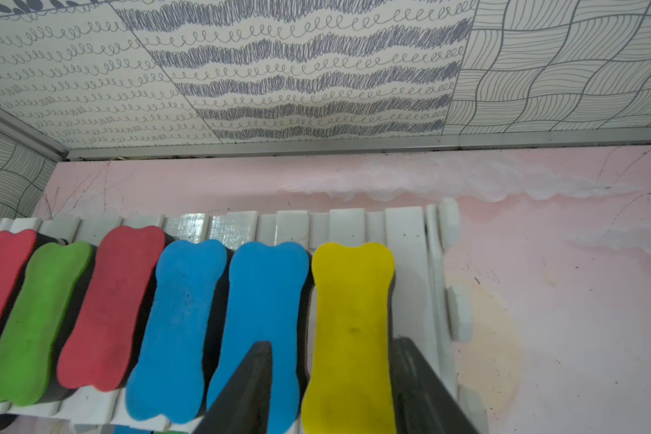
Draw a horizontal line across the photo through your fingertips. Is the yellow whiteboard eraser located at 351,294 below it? no
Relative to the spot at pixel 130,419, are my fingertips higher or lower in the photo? higher
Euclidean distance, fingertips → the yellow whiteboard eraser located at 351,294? 0.031 m
